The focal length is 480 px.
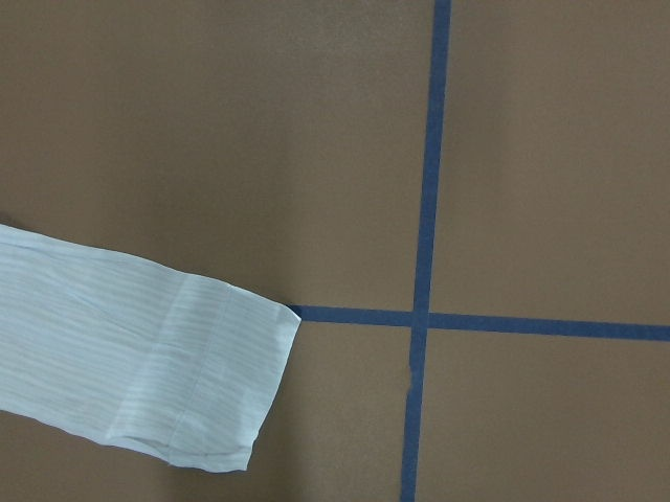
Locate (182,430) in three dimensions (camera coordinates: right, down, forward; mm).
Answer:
(-98, 115, 308)

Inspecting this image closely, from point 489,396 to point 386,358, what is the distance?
6.9 centimetres

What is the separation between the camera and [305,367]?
306mm

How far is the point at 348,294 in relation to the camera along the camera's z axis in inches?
11.90

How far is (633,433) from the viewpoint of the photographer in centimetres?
30.5

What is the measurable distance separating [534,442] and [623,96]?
0.725 feet

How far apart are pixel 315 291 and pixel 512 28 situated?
0.651ft

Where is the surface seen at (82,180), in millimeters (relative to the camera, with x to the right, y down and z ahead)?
(-158, -43, 300)

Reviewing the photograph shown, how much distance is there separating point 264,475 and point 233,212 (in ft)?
0.557

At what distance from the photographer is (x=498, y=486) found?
0.309 meters

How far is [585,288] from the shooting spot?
11.79 inches

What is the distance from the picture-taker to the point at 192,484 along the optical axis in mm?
313

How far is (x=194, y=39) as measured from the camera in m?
0.293

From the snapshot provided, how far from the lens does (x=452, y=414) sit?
30.6 centimetres

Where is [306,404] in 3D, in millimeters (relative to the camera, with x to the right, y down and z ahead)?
(-19, 99, 308)

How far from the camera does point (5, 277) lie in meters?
0.303

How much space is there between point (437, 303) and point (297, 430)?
0.393 ft

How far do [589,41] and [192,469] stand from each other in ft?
1.191
